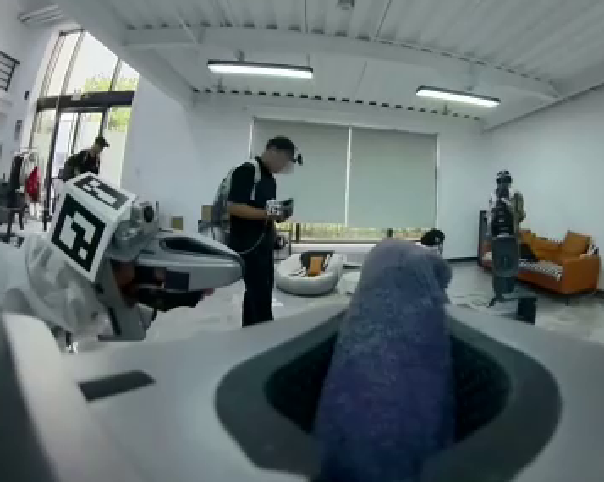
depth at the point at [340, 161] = 13.8 ft
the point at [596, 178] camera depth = 5.3 ft
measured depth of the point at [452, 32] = 5.1 ft
